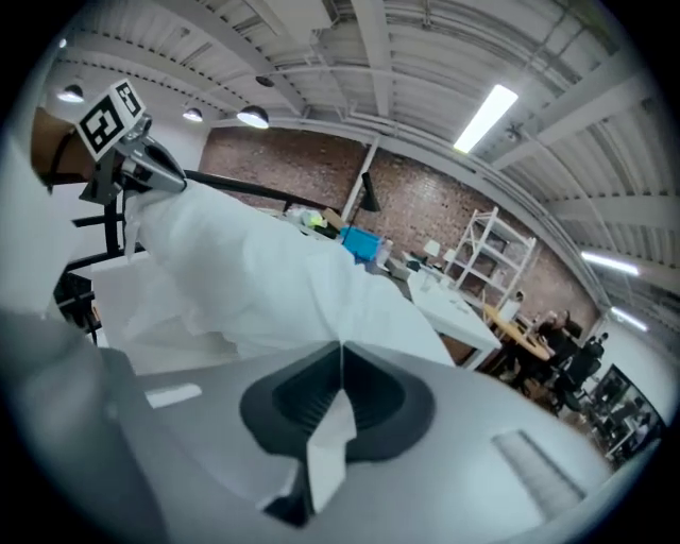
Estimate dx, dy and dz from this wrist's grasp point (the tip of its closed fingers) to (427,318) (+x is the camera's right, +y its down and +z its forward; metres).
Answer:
(0.416, 0.205, 0.586)

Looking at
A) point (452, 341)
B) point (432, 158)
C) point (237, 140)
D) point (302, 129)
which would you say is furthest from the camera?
point (237, 140)

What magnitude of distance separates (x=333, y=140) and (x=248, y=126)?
9.014 feet

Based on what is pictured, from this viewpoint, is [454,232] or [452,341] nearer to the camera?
[452,341]

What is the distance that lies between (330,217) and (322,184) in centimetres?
214.0

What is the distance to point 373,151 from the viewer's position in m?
2.474

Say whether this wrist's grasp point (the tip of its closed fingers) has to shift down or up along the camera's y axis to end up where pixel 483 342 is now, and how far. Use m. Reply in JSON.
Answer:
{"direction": "down", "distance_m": 0.364}

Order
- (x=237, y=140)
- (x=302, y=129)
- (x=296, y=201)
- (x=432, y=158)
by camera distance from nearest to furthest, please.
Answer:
1. (x=296, y=201)
2. (x=432, y=158)
3. (x=302, y=129)
4. (x=237, y=140)

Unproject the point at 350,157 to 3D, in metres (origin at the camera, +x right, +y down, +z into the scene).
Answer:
(0.150, -2.047, 2.741)

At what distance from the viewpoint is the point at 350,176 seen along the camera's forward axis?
2.819 meters

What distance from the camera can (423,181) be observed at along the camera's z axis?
97.42 inches

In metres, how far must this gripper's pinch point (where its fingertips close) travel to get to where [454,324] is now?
0.824

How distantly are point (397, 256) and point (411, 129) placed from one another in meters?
2.147

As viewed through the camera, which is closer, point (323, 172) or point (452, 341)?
point (452, 341)

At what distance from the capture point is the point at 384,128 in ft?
6.955

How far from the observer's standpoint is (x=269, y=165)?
10.558 ft

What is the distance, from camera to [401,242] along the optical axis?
9.182ft

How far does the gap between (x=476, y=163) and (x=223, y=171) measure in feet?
19.634

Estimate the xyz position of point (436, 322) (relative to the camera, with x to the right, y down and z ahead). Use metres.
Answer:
(0.454, 0.281, 0.684)

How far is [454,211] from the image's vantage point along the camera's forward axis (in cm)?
242.2

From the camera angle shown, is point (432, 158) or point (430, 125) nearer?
point (430, 125)

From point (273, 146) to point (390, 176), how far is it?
2.808 m

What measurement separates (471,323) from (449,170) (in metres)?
2.776

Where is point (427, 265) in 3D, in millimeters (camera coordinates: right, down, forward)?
(1263, 11, 2203)

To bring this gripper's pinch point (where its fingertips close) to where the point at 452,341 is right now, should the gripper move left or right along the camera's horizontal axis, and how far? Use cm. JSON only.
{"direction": "right", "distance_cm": 159.3}

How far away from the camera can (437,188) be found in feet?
7.973

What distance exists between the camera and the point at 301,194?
3.154 metres
